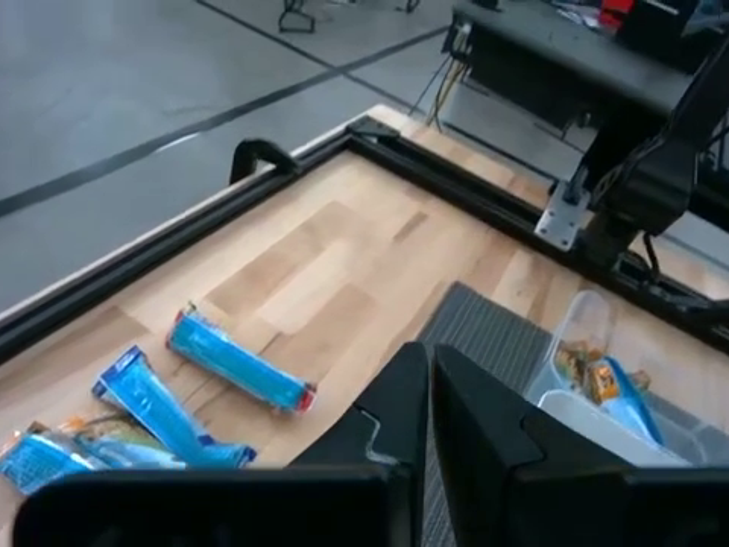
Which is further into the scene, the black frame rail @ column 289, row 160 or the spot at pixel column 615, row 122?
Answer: the spot at pixel column 615, row 122
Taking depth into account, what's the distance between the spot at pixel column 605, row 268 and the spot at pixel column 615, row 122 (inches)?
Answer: 13.6 inches
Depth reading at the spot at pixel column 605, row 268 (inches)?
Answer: 24.0 inches
